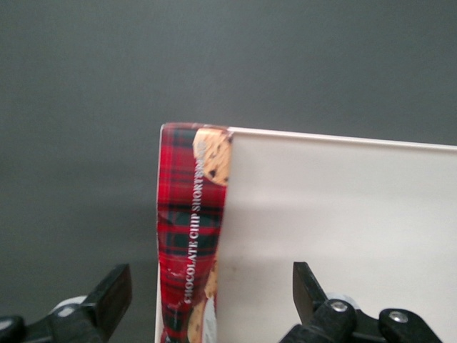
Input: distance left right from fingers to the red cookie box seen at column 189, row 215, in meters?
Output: Should be 0.01 m left.
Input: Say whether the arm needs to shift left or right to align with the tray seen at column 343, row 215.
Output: The tray seen at column 343, row 215? right.
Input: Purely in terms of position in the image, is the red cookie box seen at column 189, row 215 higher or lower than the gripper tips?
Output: In the image, the red cookie box seen at column 189, row 215 appears higher than the gripper tips.
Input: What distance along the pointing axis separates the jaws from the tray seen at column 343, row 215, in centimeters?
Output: Looks like 9 cm.
